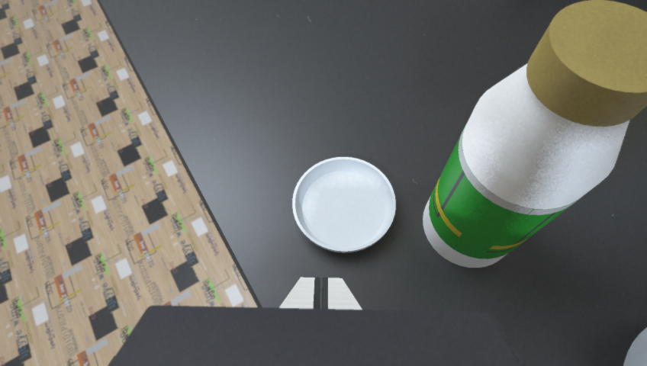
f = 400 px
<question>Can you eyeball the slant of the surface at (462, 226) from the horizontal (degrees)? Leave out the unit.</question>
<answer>90</answer>
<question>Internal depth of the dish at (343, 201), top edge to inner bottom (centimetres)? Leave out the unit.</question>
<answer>0.7</answer>
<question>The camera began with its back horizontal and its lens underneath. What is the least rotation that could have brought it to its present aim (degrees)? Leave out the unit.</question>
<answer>27</answer>
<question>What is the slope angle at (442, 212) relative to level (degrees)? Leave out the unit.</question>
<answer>90</answer>
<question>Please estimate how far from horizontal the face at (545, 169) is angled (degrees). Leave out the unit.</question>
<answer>69</answer>
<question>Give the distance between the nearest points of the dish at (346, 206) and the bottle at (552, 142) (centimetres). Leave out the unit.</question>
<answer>1.5</answer>
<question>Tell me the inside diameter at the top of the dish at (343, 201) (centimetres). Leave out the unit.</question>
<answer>4.9</answer>
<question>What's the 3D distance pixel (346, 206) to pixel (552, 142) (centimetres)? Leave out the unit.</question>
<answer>11.1</answer>
